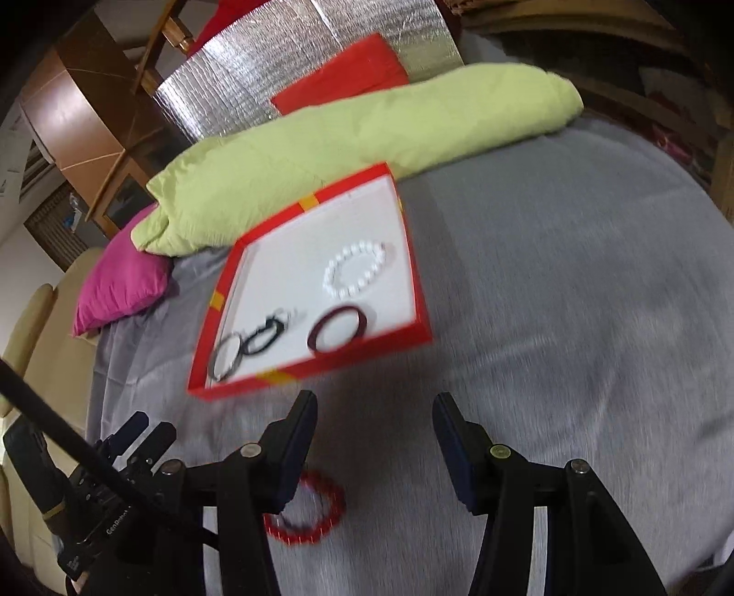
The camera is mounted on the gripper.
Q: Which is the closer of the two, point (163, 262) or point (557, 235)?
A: Point (557, 235)
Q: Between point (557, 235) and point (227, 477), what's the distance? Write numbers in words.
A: Twenty-seven centimetres
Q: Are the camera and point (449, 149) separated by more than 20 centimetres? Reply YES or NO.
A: YES
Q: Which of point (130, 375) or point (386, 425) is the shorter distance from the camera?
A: Point (386, 425)
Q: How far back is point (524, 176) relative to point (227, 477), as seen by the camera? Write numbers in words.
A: Nineteen centimetres
